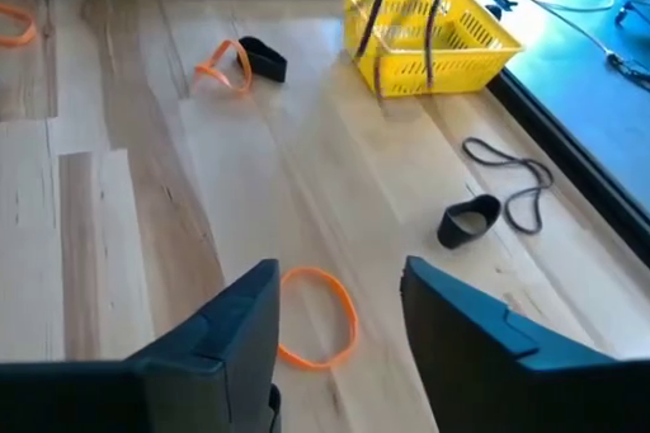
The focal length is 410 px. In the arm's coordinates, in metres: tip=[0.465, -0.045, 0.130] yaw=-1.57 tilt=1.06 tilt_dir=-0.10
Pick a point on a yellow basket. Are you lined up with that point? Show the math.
Yellow basket: pixel (479, 62)
Where the gripper would land, going straight down: (284, 406)
Error right in the picture ≈ 0.166 m
Error up in the picture ≈ 0.293 m
Picture right, in the arm's axes = (cos(yaw), sin(yaw)) = (cos(-1.57), sin(-1.57)) = (0.001, -1.000)
Picture up, in the arm's axes = (-sin(yaw), cos(yaw)) = (1.000, 0.001)
Move = error right × picture right + error up × picture up = 0.166 × (0.001, -1.000) + 0.293 × (1.000, 0.001) = (0.293, -0.166) m
New position = tip + move = (0.465, -0.045) + (0.293, -0.166) = (0.758, -0.211) m
Length of the move = √(0.293² + (-0.166)²) = 0.337 m
Lined up (within 0.02 m)? 0.337 ≥ 0.02, so no
